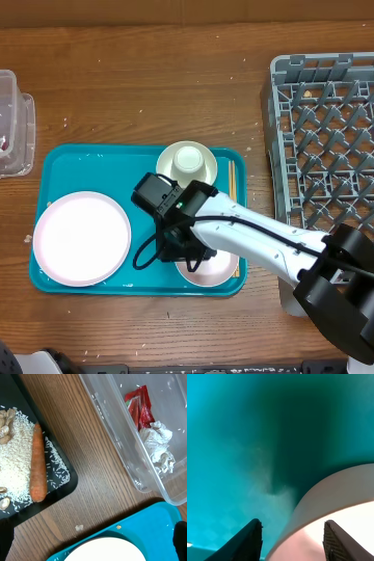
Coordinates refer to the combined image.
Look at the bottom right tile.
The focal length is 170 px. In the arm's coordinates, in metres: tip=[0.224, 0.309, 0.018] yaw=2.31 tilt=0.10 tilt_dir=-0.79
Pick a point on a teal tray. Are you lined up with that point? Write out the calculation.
Teal tray: at (205, 436)
Going straight down, the gripper lands at: (295, 503)
Error right in the image ≈ -0.057 m
Error up in the image ≈ 0.044 m
Image right, in the arm's axes = (cos(yaw), sin(yaw)) = (cos(2.31), sin(2.31)) = (-0.674, 0.739)
Image up, in the arm's axes = (-sin(yaw), cos(yaw)) = (-0.739, -0.674)
Move = error right * image right + error up * image up = -0.057 * (-0.674, 0.739) + 0.044 * (-0.739, -0.674) = (0.006, -0.072) m
Target = tip + move = (0.224, 0.309) + (0.006, -0.072) = (0.230, 0.237) m
Length of the move = sqrt(0.006^2 + (-0.072)^2) = 0.072 m
Lined up (within 0.02 m)? 0.072 >= 0.02, so no
